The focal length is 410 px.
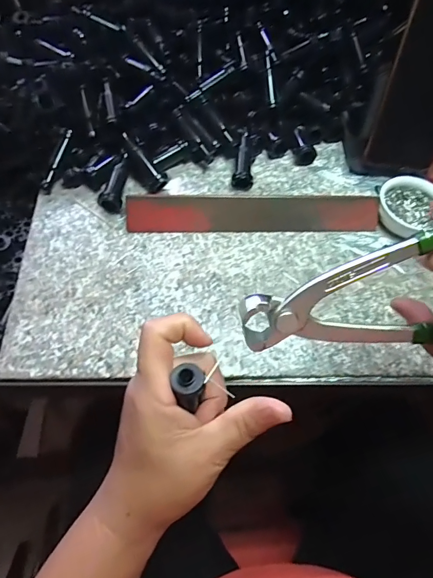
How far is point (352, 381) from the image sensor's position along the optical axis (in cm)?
35.6

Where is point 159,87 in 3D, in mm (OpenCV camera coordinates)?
(-63, -221, 449)

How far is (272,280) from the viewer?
40.1cm

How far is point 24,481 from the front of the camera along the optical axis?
1.08 meters

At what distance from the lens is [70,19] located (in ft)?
1.52

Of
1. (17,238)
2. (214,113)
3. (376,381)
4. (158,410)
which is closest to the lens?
(158,410)

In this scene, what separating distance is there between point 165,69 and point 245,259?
0.24m

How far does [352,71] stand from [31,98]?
0.39 meters

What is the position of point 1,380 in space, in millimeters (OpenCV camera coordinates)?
(-175, 75, 335)

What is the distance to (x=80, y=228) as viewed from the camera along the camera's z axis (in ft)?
1.36

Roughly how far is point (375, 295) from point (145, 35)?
38.3 cm

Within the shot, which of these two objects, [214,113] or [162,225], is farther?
[214,113]

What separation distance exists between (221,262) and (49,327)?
16.9cm

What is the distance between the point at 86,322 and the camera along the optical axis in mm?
362

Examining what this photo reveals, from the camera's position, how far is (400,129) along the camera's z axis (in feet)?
1.63

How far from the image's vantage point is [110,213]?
0.42 meters

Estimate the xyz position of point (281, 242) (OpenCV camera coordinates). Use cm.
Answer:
(6.7, -4.8, 42.5)

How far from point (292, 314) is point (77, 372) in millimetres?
200

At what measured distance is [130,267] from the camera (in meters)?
0.40

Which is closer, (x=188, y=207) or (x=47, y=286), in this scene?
(x=47, y=286)

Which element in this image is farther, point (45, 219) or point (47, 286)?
point (45, 219)

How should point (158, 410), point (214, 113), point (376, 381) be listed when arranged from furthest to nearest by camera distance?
point (214, 113) > point (376, 381) > point (158, 410)

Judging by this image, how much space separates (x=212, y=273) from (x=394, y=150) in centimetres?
29.7
